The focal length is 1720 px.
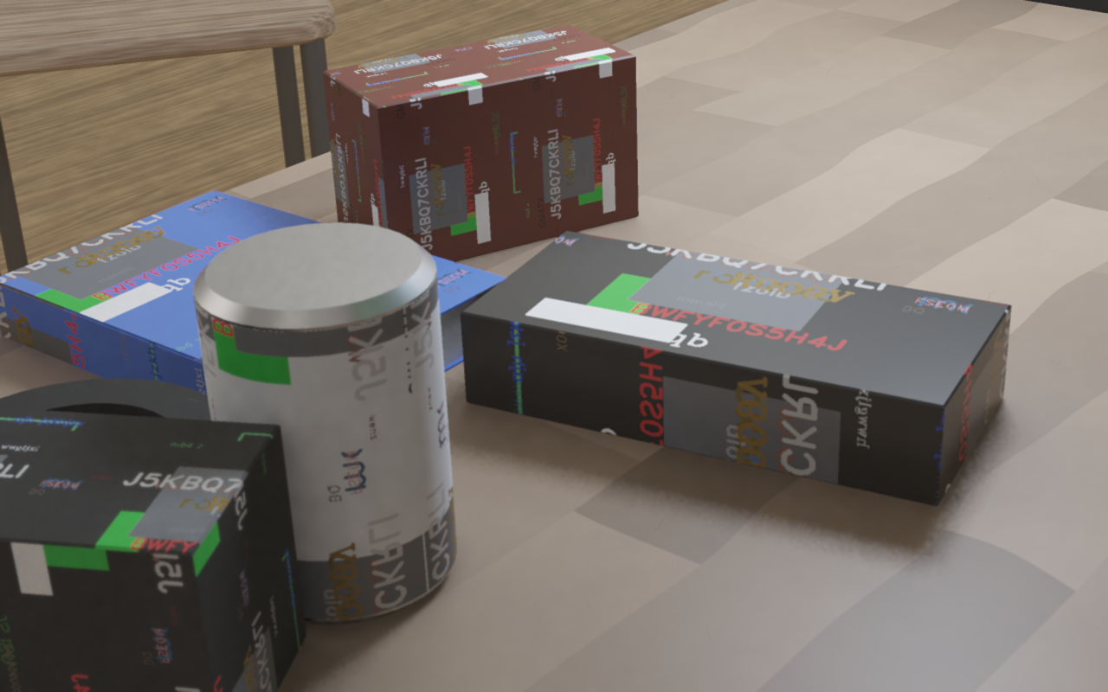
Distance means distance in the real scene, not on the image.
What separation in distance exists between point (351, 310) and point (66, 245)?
2.11 m

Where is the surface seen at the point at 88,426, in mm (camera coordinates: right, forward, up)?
(-137, 505, -24)

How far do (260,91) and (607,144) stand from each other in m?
2.40

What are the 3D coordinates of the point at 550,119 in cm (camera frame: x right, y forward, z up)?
(-0.1, 79.2, 10.4)

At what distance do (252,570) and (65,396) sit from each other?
0.18m

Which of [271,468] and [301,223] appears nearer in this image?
[271,468]

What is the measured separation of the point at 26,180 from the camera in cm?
275.0

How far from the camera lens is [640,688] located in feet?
1.67

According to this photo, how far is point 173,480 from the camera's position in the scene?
475 millimetres

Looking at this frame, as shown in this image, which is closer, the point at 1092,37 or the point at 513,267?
the point at 513,267

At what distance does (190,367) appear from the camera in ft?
2.17

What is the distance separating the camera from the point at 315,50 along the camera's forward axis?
186.1 cm

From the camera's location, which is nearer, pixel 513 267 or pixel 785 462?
pixel 785 462

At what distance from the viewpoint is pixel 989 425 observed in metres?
0.64

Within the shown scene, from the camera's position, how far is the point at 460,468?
627 mm

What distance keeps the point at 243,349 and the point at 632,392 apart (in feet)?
0.58

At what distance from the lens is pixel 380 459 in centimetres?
51.7
